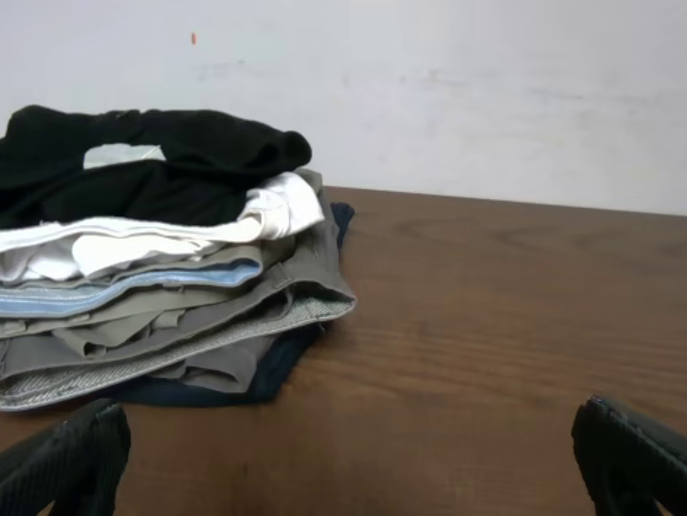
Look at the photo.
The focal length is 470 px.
Does the end effector need a leftward or rightward shift to align with the gathered black fabric located at x=16, y=182? left
Is the garment located at x=90, y=247 positioned less than 0.1 meters from the arm's fingertips? no
How far is it, along the gripper's heading, from the fingertips to the gathered black fabric located at x=16, y=182? 0.175 meters
